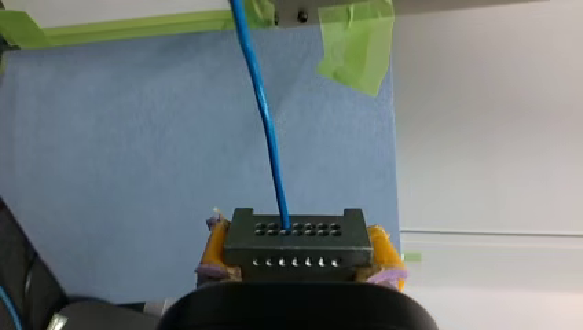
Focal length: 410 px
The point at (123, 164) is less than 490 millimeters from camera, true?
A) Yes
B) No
B) No
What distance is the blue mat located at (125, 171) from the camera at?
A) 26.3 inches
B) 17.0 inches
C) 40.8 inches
A) 26.3 inches
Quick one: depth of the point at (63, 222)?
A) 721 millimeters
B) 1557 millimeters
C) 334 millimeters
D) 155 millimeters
A) 721 millimeters
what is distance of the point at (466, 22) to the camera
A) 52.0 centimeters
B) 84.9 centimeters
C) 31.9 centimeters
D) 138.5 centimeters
A) 52.0 centimeters
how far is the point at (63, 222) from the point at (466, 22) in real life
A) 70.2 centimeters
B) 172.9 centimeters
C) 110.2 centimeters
A) 70.2 centimeters
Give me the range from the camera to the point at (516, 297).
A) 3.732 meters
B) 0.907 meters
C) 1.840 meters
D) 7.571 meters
B) 0.907 meters
